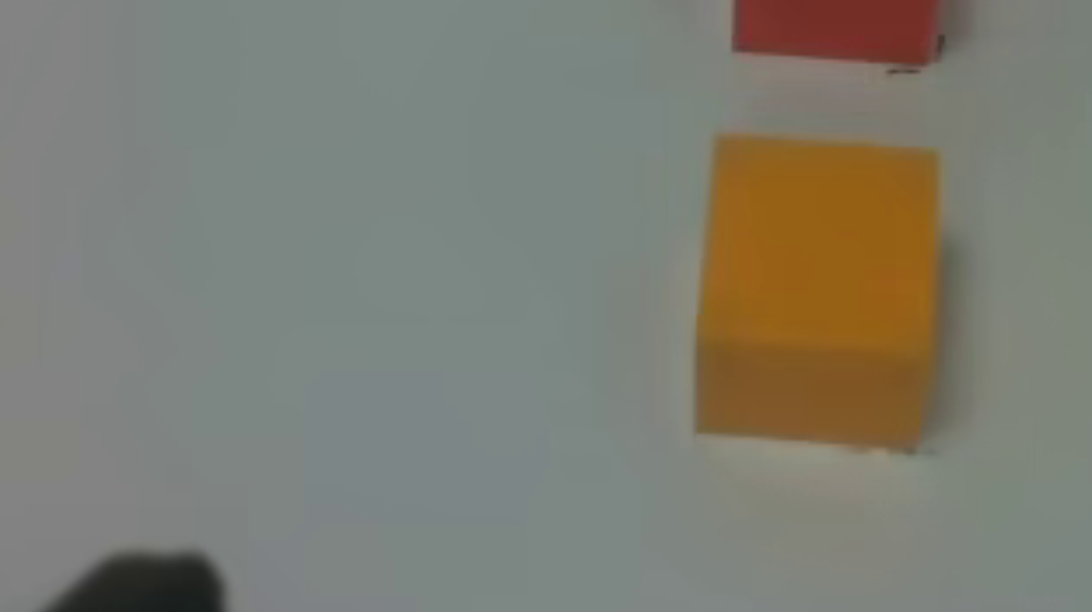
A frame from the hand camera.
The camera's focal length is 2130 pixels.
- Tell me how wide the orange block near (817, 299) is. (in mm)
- I'd estimate 40 mm.
